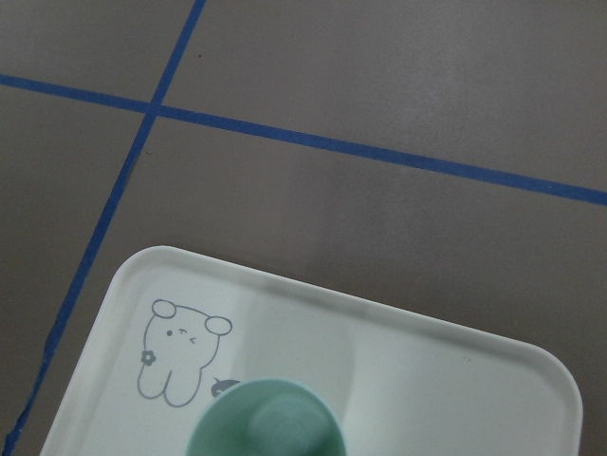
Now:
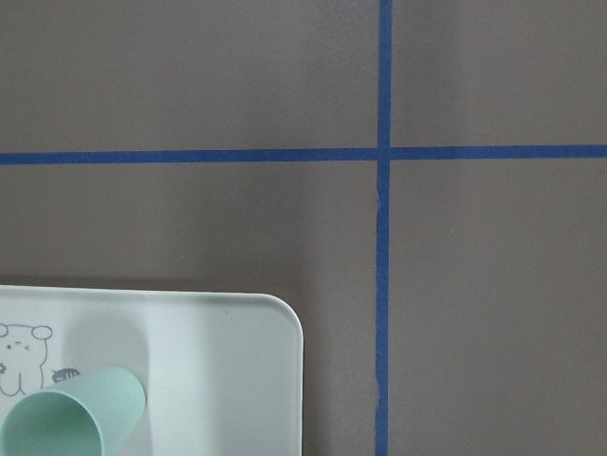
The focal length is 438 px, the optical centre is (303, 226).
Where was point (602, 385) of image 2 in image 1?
out of view
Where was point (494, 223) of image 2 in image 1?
out of view
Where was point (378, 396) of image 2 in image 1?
out of view
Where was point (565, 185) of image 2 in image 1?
out of view
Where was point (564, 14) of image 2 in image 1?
out of view
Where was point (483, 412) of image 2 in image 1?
out of view
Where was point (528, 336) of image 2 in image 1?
out of view
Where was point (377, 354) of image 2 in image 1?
out of view
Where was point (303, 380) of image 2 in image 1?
out of view
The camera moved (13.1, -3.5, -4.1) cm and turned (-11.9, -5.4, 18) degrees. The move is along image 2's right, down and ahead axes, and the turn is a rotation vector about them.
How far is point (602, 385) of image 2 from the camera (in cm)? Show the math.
Match in image 1: out of view, so can't triangulate
Depth by eye ≈ 33.7 cm
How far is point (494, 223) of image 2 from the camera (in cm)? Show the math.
Match in image 1: out of view, so can't triangulate
Depth by eye ≈ 34.2 cm
